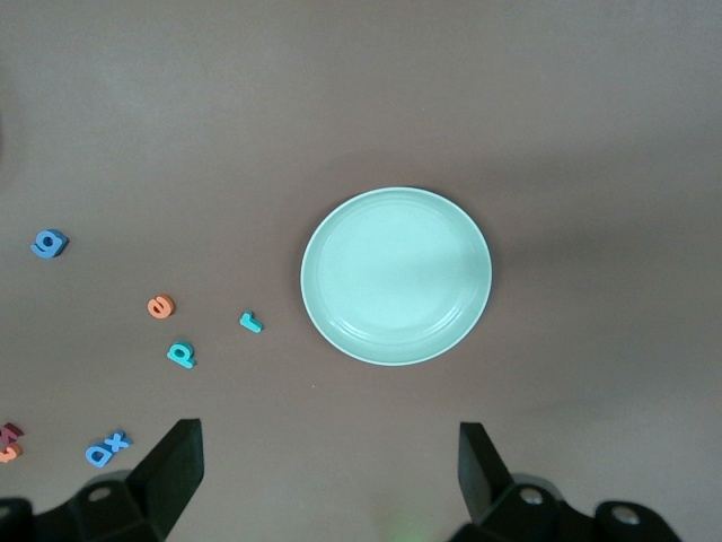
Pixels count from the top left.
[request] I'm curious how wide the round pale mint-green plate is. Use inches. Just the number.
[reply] 7.7
